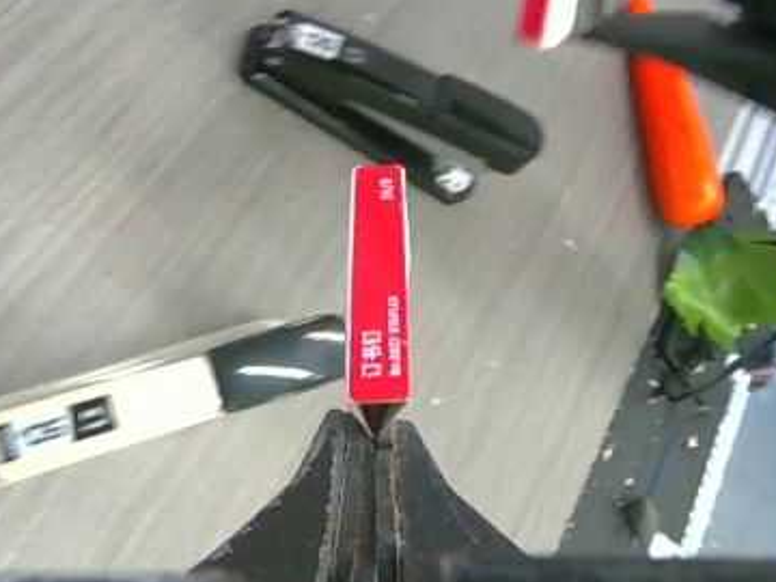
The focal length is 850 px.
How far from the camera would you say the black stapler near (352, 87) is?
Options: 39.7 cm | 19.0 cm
39.7 cm
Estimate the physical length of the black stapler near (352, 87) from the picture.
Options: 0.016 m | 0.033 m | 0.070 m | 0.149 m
0.149 m
